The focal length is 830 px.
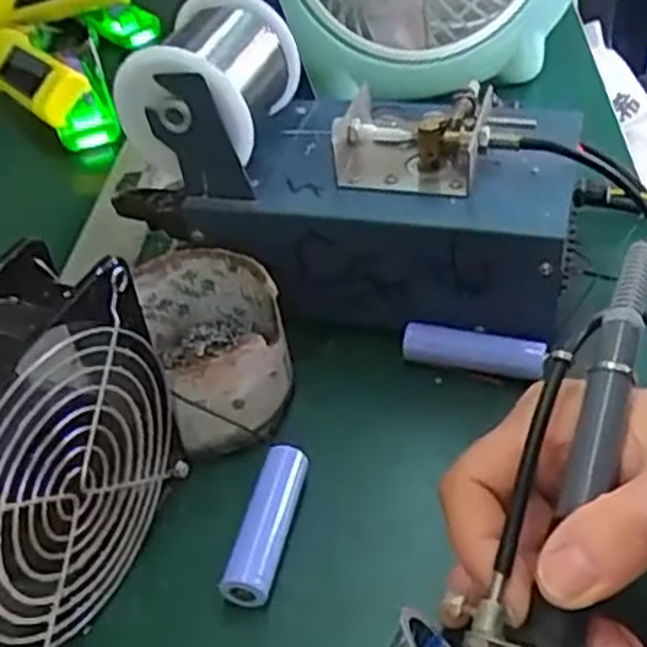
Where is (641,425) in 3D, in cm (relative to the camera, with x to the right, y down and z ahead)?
(9.6, 3.1, 24.7)

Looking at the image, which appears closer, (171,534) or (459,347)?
(171,534)

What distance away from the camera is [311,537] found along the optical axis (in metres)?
0.331

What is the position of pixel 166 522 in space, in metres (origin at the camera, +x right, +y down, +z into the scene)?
(-0.064, 0.081, 0.339)

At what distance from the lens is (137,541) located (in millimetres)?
322

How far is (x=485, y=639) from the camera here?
0.708 feet

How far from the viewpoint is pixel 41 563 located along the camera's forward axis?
0.898 ft

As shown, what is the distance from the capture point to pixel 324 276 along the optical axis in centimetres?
39.9

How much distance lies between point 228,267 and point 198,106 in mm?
72

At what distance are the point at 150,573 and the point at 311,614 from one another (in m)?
0.066

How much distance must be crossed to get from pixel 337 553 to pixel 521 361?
0.407 ft

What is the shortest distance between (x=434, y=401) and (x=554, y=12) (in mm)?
353

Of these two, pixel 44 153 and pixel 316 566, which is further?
pixel 44 153

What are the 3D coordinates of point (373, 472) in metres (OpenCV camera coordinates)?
(0.022, 0.065, 0.359)

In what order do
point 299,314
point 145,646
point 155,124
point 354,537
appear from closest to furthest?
point 145,646 → point 354,537 → point 155,124 → point 299,314

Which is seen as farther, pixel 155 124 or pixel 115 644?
pixel 155 124

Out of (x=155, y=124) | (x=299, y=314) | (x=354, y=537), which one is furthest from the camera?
(x=299, y=314)

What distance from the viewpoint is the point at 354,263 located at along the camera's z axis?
38.7 cm

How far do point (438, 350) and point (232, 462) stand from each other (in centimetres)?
10.9

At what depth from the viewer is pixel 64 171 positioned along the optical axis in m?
0.614

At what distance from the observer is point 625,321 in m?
0.255

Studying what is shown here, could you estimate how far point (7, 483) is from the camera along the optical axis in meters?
0.253

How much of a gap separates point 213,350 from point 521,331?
14.6cm
